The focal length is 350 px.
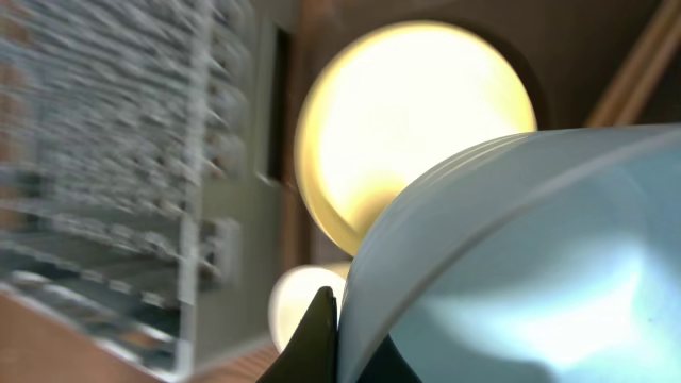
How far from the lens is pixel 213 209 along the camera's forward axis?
278 millimetres

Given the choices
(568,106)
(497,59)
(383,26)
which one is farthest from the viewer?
(383,26)

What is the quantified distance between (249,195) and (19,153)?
0.473 meters

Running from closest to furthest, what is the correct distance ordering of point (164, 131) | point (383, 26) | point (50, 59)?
point (383, 26)
point (164, 131)
point (50, 59)

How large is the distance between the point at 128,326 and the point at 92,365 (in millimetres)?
262

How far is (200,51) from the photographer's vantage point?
10.38 inches

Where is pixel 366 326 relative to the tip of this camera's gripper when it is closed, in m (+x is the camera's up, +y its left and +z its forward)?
(0.008, -0.006, -0.026)

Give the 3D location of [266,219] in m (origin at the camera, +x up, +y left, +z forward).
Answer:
(-0.028, 0.067, 0.326)

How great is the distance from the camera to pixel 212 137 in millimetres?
278

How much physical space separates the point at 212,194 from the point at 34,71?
1.592 feet

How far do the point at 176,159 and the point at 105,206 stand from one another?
0.560 feet

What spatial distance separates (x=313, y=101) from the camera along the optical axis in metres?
0.313

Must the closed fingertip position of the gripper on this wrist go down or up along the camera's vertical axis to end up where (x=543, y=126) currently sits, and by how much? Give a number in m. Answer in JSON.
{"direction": "up", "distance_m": 0.078}

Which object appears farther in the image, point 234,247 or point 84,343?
point 84,343

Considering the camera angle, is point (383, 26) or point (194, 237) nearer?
point (194, 237)

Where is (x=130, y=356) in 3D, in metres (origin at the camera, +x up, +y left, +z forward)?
(-0.150, 0.186, 0.307)

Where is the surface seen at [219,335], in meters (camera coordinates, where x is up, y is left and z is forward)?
(-0.122, 0.098, 0.288)

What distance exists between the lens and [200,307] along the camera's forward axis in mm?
271

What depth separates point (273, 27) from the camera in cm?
32.2

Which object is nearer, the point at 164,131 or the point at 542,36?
the point at 542,36

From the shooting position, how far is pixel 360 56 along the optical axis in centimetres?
30.4

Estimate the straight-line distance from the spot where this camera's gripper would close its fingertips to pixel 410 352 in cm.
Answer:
4.6

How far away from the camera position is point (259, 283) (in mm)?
320

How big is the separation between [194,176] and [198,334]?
12.5cm

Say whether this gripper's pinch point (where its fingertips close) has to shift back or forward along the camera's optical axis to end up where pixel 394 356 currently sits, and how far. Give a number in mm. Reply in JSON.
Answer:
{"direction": "back", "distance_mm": 36}

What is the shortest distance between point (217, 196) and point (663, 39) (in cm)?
31.5

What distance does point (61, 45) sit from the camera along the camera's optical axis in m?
0.516
